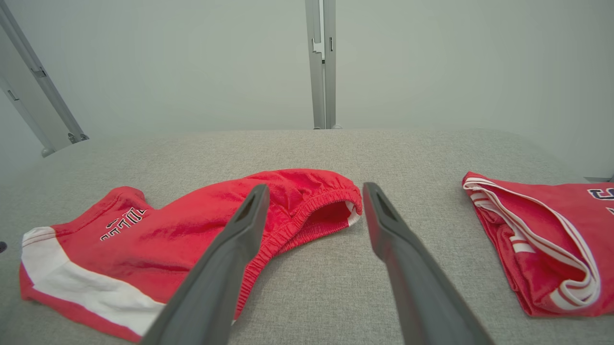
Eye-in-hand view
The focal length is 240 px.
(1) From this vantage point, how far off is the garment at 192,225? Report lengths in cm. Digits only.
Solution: 22.4
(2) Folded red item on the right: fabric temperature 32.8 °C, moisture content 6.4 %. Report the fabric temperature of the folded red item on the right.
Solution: The fabric temperature of the folded red item on the right is 32.8 °C.
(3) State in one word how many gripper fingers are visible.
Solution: Two
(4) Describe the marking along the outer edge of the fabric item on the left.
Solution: a broad white band
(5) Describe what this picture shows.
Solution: Two gripper fingers point over a grey textured surface with a spread-out red and white garment on the left and a folded red one on the right, in front of a pale wall.
